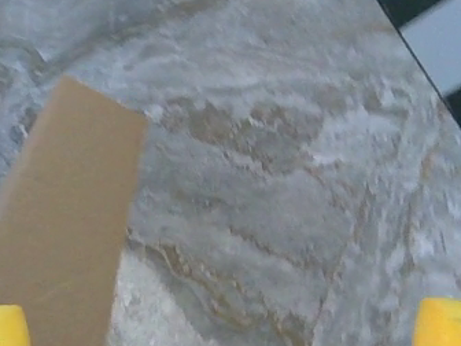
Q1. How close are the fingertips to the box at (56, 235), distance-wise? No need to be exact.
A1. approx. 0.13 metres

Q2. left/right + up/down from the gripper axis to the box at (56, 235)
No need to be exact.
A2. left by 0.06 metres, then down by 0.05 metres

